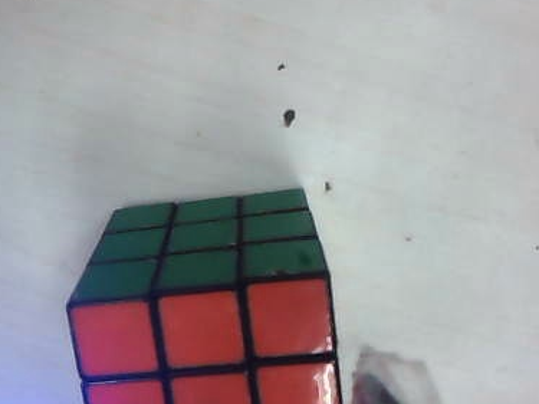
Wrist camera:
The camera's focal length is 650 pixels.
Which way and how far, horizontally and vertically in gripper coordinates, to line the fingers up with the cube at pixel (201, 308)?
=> 0.3in to the right, 1.0in down
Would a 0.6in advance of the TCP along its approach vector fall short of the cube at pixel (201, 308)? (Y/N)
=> Y
